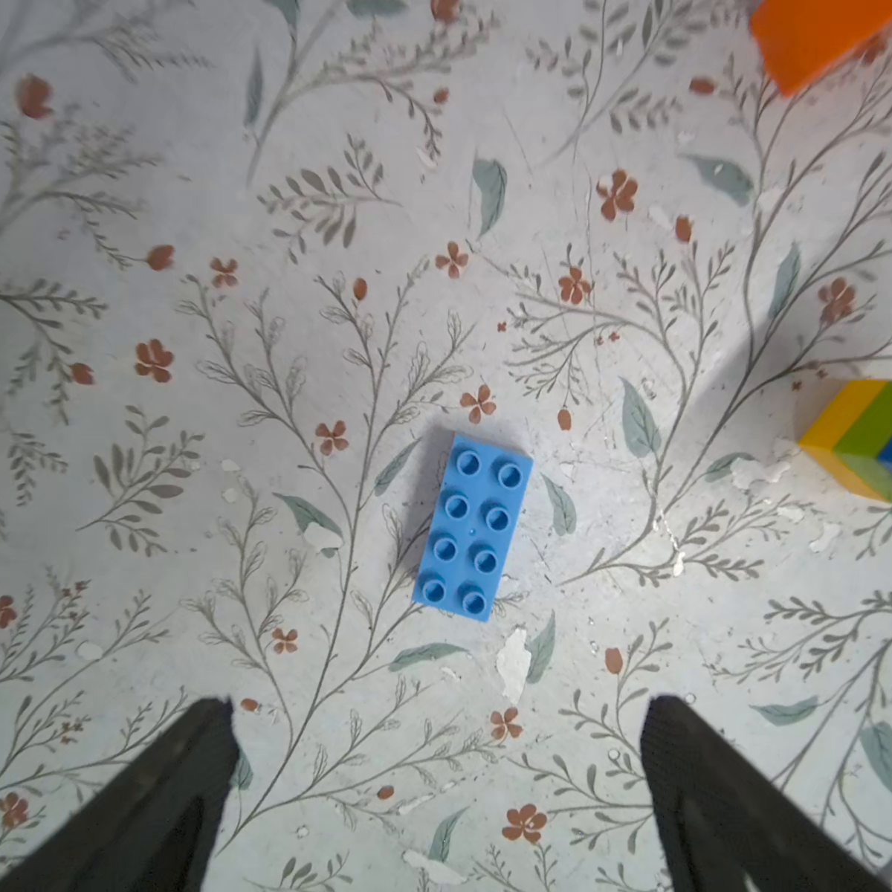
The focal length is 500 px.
> Check whether the width of the light-blue brick near (472,525) is under 0.02 metres. True or false?
false
> Could you tell me how long the light-blue brick near (472,525) is in the real world, in meters? No need to be exact. Use a full sentence.
The estimated length of the light-blue brick near (472,525) is 0.06 metres.
